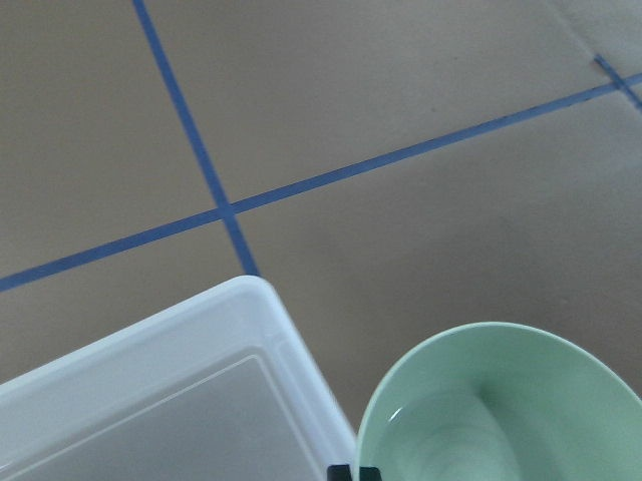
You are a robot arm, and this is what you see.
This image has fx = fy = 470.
Where along the depth axis is pixel (314, 374), counting from the camera? (Unit: m) No need to be exact. Answer in a sentence.
Answer: It's about 0.30 metres away.
Depth-wise, which is further back, pixel (339, 452) or pixel (432, 306)? Answer in a sentence.
Answer: Pixel (432, 306) is the more distant one.
i need the depth for pixel (391, 220)
(Unit: m) No need to be exact. Answer in a sentence.
Answer: Pixel (391, 220) sits about 0.36 metres away.
i need the depth for pixel (625, 211)
(Unit: m) No need to be exact. Tell me briefly.
Answer: Looks like 0.37 metres.
Report the depth value at pixel (248, 86). (Unit: m) No need to be exact. Answer in a sentence.
Answer: Pixel (248, 86) sits about 0.40 metres away.
Does pixel (539, 215) fall at a range of less than 0.17 metres from the camera? Reply YES or NO.
Answer: NO.
